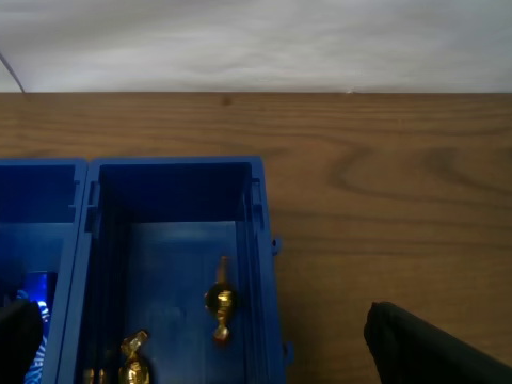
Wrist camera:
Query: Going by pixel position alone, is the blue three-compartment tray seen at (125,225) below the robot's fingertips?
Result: No.
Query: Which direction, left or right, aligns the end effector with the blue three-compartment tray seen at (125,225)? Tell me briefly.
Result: My answer: left.
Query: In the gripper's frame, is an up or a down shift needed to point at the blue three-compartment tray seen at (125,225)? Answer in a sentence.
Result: Shift down.
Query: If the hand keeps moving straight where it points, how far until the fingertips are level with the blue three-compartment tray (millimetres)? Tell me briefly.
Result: Close to 134 mm.
